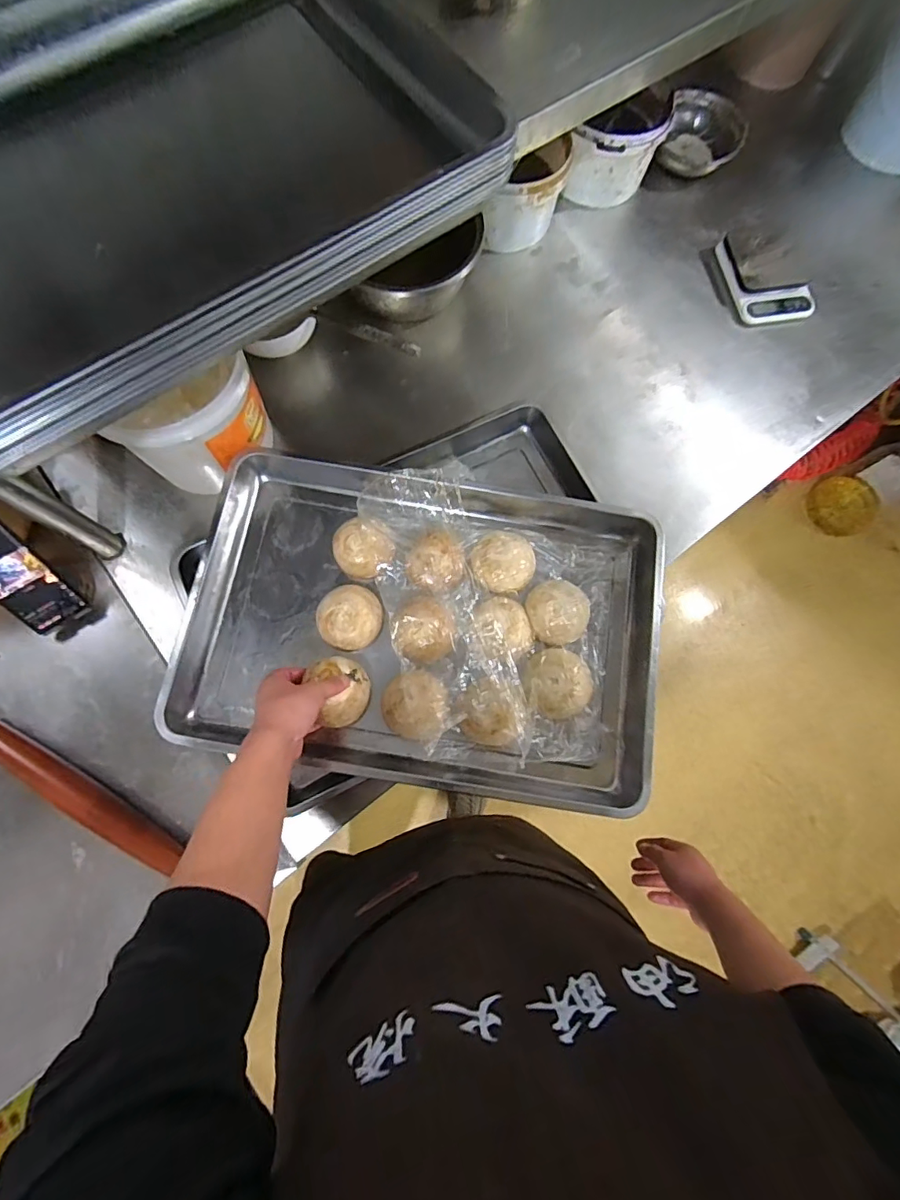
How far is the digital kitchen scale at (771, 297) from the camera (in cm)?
89.3
